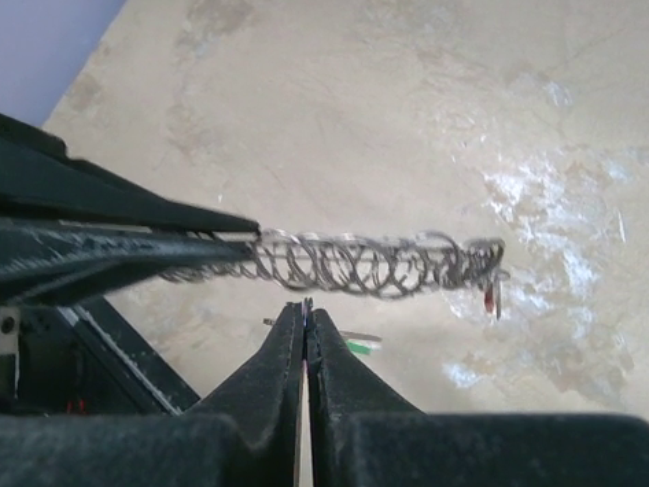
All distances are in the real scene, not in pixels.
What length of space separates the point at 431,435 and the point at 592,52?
1.411ft

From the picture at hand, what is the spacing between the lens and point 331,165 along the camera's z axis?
0.453 metres

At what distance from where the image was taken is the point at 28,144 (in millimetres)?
172

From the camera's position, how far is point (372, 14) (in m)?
0.481

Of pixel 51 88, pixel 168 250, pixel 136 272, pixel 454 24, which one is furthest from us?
pixel 51 88

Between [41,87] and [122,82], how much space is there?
115 millimetres

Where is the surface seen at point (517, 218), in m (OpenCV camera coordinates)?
(0.134, -0.017, 0.379)

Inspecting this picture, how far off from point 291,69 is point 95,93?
9.96 inches

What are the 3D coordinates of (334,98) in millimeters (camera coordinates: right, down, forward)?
(8, -125, 472)

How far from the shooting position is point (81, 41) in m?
0.635

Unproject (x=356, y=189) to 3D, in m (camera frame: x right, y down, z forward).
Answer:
(0.025, -0.043, 0.437)

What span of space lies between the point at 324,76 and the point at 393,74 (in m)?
0.064

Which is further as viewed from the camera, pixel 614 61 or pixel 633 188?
pixel 614 61

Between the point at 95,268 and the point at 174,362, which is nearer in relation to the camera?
the point at 95,268

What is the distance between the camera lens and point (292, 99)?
0.490 m

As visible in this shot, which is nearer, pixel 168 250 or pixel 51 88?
pixel 168 250

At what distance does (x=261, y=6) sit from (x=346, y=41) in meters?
0.114

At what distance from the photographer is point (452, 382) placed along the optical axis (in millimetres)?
363

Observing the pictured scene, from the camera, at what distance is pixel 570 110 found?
15.21 inches

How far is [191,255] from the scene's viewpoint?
0.149 meters

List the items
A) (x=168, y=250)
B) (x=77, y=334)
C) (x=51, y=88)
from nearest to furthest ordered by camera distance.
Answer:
(x=168, y=250) < (x=77, y=334) < (x=51, y=88)

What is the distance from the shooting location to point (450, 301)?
37.8 centimetres

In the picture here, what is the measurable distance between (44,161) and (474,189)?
1.046ft
